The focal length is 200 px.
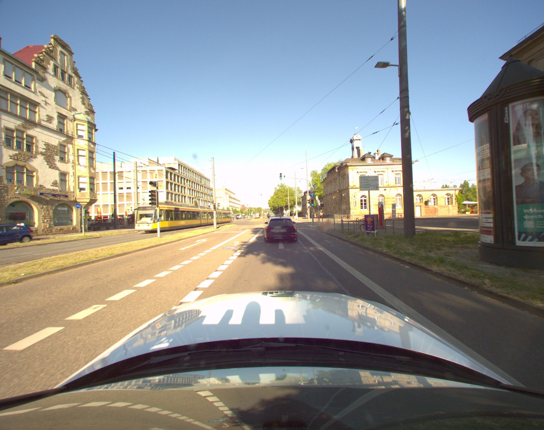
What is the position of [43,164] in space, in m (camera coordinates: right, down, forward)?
(-26.82, -5.64, 23.55)

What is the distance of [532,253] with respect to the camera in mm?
4707

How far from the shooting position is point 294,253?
26.7ft

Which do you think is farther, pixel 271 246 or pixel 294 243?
pixel 294 243

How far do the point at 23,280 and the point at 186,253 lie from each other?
168 inches

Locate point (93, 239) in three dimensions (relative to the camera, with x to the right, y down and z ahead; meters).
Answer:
(-14.35, 2.03, 16.04)

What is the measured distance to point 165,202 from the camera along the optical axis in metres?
23.7

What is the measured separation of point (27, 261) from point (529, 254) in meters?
15.2

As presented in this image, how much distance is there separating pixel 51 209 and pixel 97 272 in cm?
2867

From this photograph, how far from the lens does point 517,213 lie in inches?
192

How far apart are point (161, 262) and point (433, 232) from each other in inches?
511

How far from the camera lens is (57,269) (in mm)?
5680

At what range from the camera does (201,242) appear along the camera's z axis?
1206cm

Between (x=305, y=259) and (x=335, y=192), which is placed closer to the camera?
(x=305, y=259)

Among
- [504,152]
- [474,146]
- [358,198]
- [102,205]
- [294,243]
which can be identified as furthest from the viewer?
[102,205]

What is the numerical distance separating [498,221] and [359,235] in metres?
6.88

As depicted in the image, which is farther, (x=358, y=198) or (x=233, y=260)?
(x=358, y=198)

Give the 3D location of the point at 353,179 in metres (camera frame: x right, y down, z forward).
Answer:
(14.69, -6.42, 38.50)

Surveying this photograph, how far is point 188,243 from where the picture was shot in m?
11.5

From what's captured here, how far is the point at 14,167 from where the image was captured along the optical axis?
68.9 ft

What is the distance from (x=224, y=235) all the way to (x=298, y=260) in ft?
34.2

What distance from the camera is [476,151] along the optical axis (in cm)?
554

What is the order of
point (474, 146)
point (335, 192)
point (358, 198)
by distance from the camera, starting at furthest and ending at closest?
point (335, 192)
point (358, 198)
point (474, 146)
